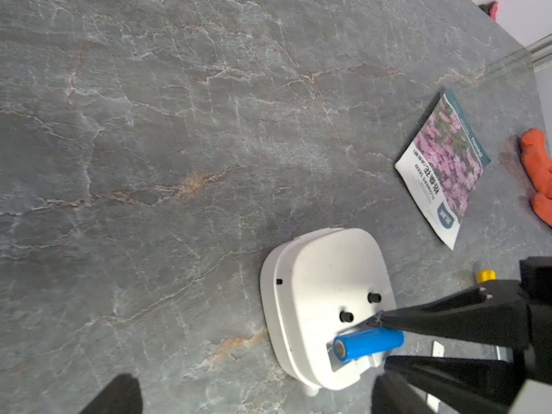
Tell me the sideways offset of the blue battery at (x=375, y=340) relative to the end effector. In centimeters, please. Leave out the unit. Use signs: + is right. 7.4
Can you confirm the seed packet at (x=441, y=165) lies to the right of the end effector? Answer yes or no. Yes.
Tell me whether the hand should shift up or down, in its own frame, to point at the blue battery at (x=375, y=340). down
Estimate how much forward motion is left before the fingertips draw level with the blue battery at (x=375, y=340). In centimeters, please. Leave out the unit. 7.5
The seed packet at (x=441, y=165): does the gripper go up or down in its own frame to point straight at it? down
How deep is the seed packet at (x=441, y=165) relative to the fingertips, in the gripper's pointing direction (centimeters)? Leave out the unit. 27.6
